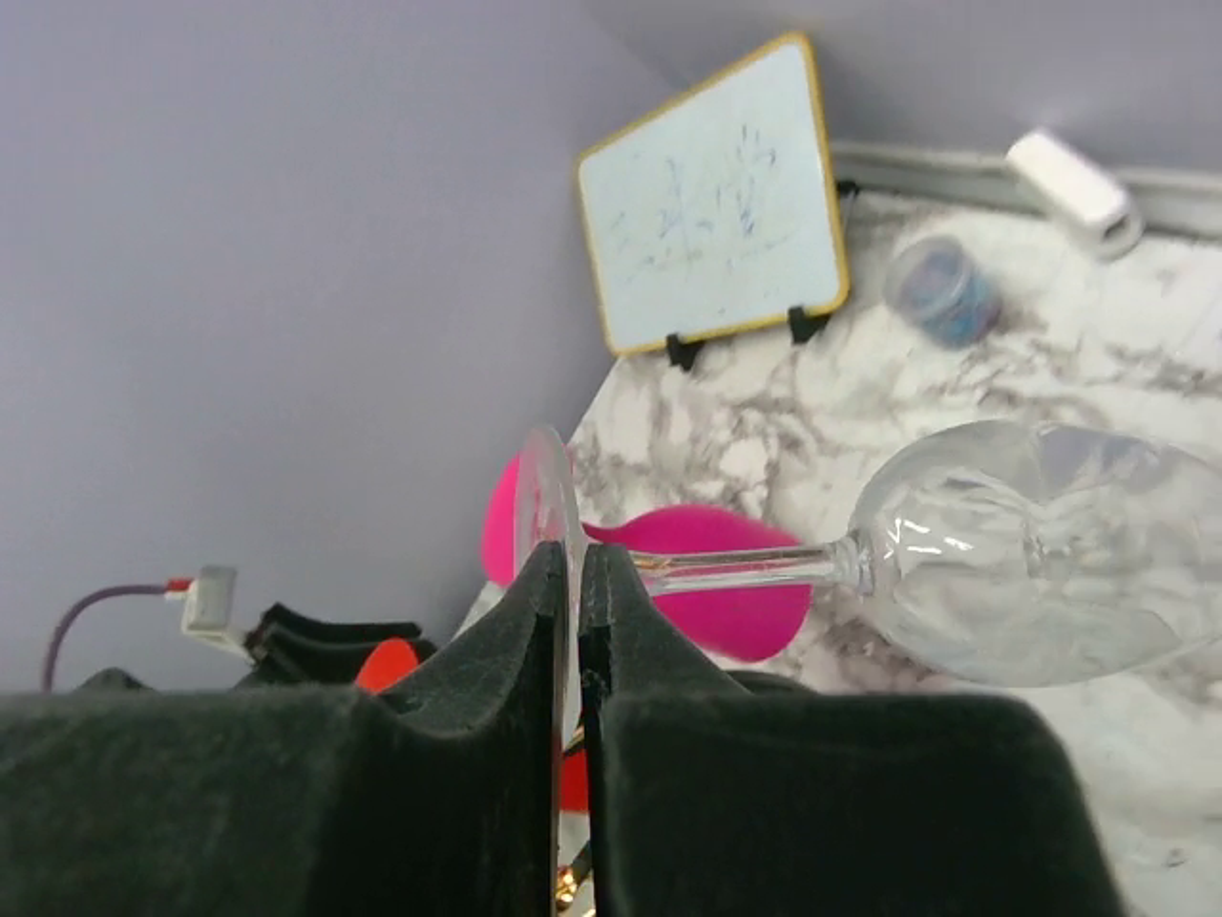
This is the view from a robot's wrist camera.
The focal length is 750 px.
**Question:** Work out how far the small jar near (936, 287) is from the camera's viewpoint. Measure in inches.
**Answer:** 19.4 in or so.

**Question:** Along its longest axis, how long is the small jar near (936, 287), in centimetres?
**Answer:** 7.8 cm or so.

